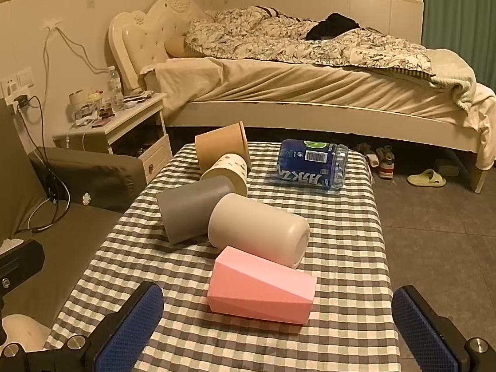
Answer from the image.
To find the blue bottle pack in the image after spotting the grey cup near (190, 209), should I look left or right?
Right
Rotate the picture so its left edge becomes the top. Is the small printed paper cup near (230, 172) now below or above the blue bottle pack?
Above
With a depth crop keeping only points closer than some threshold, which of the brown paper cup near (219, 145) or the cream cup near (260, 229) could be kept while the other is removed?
The cream cup
